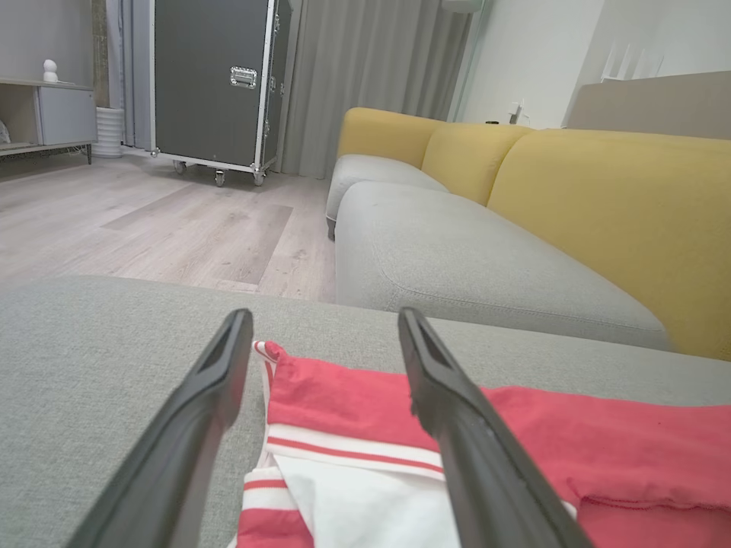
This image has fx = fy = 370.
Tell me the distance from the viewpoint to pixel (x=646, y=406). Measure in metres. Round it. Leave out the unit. 0.3
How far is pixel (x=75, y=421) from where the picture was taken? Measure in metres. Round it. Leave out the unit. 0.2
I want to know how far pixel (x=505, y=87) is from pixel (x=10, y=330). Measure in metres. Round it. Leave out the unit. 2.8
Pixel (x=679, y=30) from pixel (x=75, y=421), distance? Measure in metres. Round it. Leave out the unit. 2.3
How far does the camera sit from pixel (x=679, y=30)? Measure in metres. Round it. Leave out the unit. 1.6
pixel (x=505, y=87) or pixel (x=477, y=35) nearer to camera pixel (x=505, y=87)
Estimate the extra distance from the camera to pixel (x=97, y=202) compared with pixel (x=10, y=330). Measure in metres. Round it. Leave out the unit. 1.4
